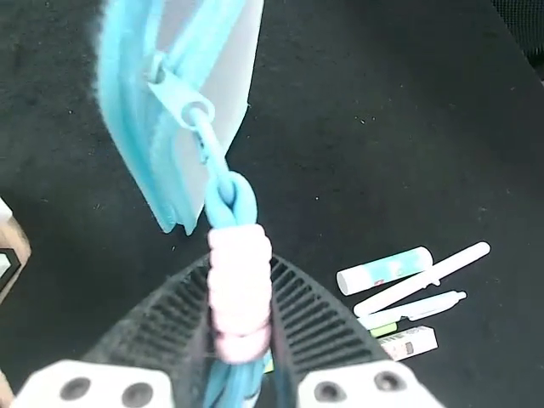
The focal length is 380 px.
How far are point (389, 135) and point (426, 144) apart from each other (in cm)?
3.8

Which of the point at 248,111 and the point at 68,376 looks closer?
the point at 68,376

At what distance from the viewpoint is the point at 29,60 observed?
0.30 metres

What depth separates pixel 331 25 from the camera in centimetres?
36.1

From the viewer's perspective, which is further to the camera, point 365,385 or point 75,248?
point 75,248

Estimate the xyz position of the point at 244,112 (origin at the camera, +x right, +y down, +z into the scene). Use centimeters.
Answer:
(-2.0, -7.5, 32.4)

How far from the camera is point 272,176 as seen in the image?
32.4 centimetres

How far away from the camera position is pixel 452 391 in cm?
33.2

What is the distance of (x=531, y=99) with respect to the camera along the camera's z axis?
1.304ft

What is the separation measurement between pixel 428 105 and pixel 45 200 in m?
0.34

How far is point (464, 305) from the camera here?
0.35 meters

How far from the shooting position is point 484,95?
385 millimetres

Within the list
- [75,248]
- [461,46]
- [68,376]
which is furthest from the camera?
[461,46]

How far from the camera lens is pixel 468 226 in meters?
0.36

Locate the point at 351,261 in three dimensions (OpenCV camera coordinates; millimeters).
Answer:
(71, 51, 328)

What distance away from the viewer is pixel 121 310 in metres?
0.28

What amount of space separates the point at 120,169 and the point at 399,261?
237mm

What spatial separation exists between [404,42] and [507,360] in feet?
1.02

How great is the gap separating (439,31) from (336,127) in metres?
0.16

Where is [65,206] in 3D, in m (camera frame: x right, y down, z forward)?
(-0.150, 0.004, 0.286)

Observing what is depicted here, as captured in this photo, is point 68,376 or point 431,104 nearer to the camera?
point 68,376

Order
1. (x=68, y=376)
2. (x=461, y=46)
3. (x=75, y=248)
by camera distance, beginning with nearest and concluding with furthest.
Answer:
(x=68, y=376)
(x=75, y=248)
(x=461, y=46)

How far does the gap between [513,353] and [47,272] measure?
398 mm
